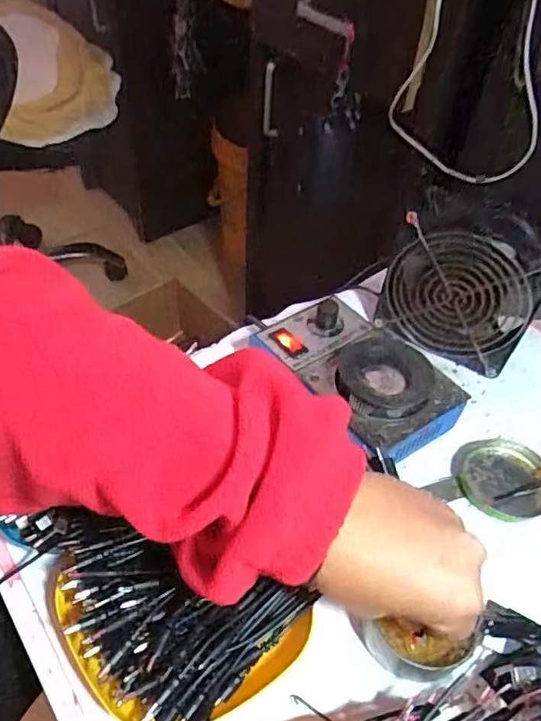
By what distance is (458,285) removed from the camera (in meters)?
0.495

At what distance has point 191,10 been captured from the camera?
1.030m

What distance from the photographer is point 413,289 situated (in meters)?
0.517

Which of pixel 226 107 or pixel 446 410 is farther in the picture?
pixel 226 107

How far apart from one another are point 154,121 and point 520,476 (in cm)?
103.7

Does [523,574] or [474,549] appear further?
[523,574]

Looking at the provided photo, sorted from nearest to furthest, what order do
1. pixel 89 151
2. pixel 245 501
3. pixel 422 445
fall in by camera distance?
pixel 245 501 → pixel 422 445 → pixel 89 151

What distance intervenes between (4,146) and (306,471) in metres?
0.799

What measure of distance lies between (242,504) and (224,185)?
3.825 feet

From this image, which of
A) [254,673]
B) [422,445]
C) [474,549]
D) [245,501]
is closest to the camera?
[245,501]

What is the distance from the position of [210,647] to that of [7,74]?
27.51 inches

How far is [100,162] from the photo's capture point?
132.9 centimetres

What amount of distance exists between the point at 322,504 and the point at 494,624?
0.541ft

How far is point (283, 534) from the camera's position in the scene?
0.245m

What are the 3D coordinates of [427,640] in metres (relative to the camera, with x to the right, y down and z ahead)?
(0.095, 0.171, 0.337)

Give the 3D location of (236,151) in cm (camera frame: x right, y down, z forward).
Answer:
(-7.5, -40.3, 125.0)

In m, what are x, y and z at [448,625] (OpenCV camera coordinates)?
(0.082, 0.124, 0.260)

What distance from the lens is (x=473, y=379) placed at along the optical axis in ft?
1.726

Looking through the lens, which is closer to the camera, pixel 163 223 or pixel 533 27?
pixel 533 27

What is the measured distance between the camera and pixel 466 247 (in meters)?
0.476

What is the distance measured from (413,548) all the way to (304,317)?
0.269 meters

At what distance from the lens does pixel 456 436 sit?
473mm

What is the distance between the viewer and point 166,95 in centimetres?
118.1
